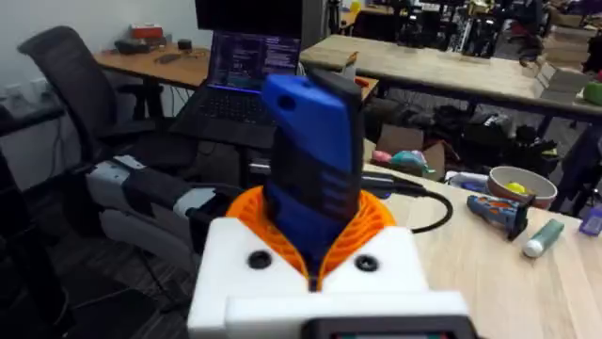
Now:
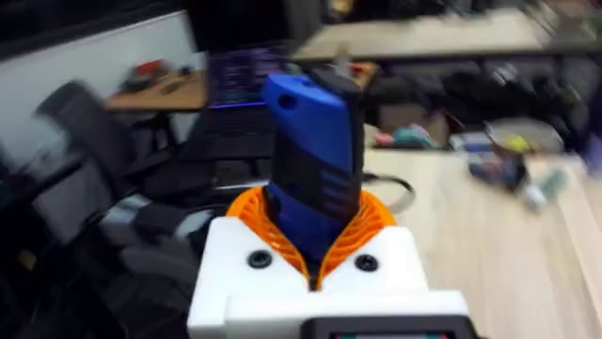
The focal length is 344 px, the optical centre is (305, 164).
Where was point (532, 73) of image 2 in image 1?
[518, 124]
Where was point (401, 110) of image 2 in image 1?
[402, 132]
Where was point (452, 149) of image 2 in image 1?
[449, 183]
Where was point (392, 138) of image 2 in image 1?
[391, 158]
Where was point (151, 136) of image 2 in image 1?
[136, 103]
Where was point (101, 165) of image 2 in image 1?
[77, 121]
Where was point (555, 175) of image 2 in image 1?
[553, 227]
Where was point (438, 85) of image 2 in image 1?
[430, 116]
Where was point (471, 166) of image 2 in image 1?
[470, 202]
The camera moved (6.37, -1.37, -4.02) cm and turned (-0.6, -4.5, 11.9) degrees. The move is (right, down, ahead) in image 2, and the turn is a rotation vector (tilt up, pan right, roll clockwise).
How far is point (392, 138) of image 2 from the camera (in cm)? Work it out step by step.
Same point in image 1: (391, 158)
Lens distortion: small
Corrected for the turn = (391, 158) rotated by (0.6, 4.5, -11.9) degrees = (417, 133)
Parallax in x = 417 − 392 = 25 px
Pixels from centre = 417 − 305 = 112 px
Depth = (focal length × move right − pixels from centre × move ahead) / parallax = (344 × 6.37 − 112 × (-4.02)) / 25 = (2191.28 − (-450.24)) / 25 = 2641.52 / 25 = 105.7 cm
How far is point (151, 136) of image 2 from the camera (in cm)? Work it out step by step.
Same point in image 1: (136, 103)
Lens distortion: small
Corrected for the turn = (136, 103) rotated by (0.6, 4.5, -11.9) degrees = (159, 134)
Parallax in x = 159 − 151 = 8 px, too small to triangulate
Depth ≈ 218.8 cm
